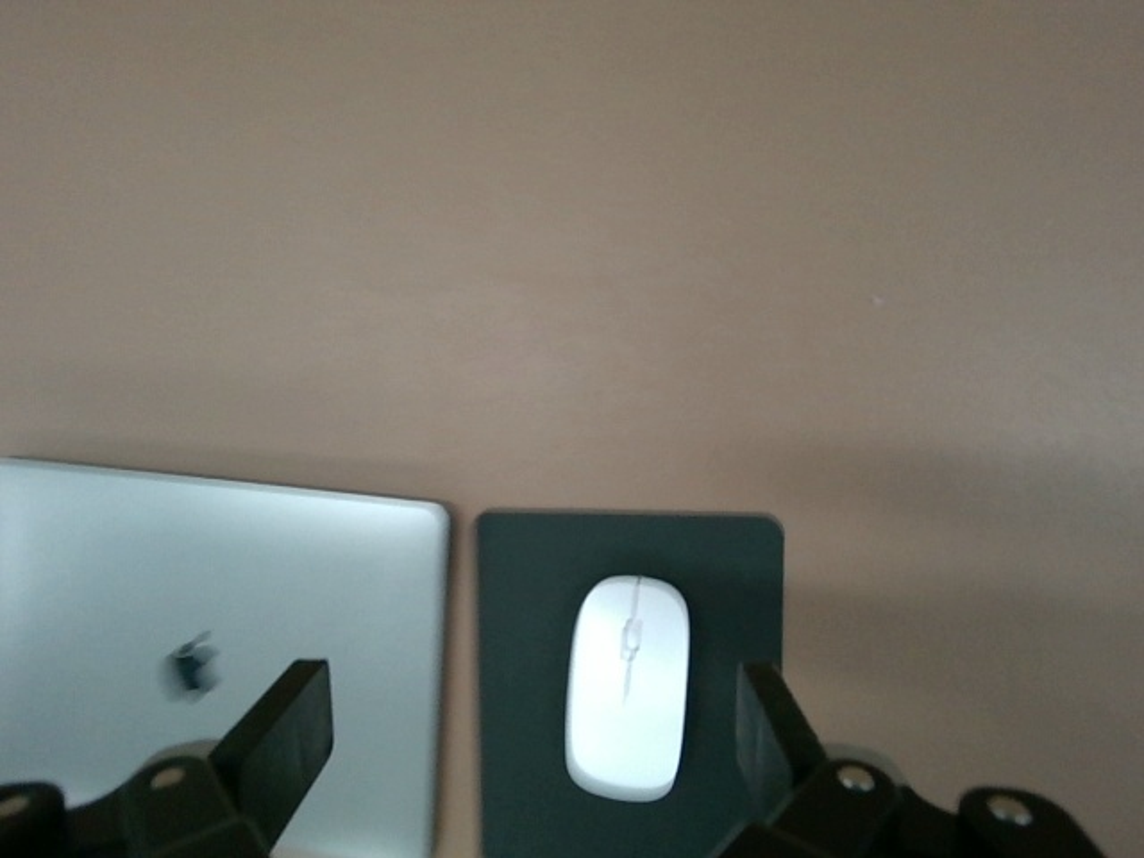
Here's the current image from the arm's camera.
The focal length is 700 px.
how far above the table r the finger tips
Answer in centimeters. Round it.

The fingertips are 20 centimeters off the table.

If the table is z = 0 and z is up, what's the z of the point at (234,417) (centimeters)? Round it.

The point at (234,417) is 0 centimeters above the table.

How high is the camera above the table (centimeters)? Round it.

The camera is 36 centimeters above the table.

